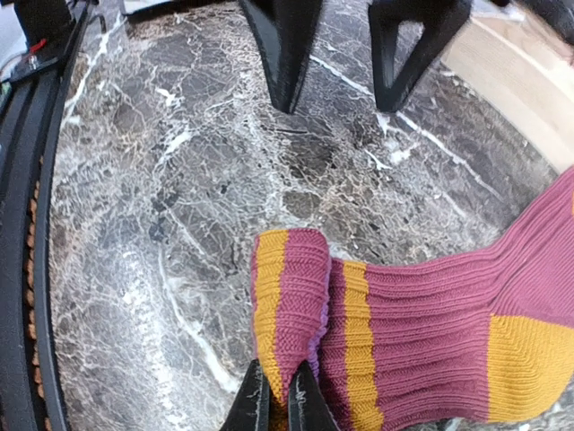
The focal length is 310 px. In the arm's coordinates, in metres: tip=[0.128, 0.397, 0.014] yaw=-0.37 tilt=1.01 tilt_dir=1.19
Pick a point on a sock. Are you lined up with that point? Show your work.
Sock: at (465, 336)
Where the gripper would land if it went straight down: (279, 372)
Offset right in the image ≈ 0.075 m
Offset up in the image ≈ 0.008 m
Image right, in the arm's axes = (cos(yaw), sin(yaw)) = (cos(-0.37), sin(-0.37)) = (0.932, -0.362)
Image up, in the arm's axes = (-sin(yaw), cos(yaw)) = (0.362, 0.932)
Move = offset right × image right + offset up × image up = 0.075 × (0.932, -0.362) + 0.008 × (0.362, 0.932) = (0.073, -0.020) m
New position = tip + move = (0.128, 0.397) + (0.073, -0.020) = (0.201, 0.377) m
Distance to move = √(0.073² + (-0.020)²) = 0.076 m
Lined up (within 0.02 m)? 0.076 ≥ 0.02, so no
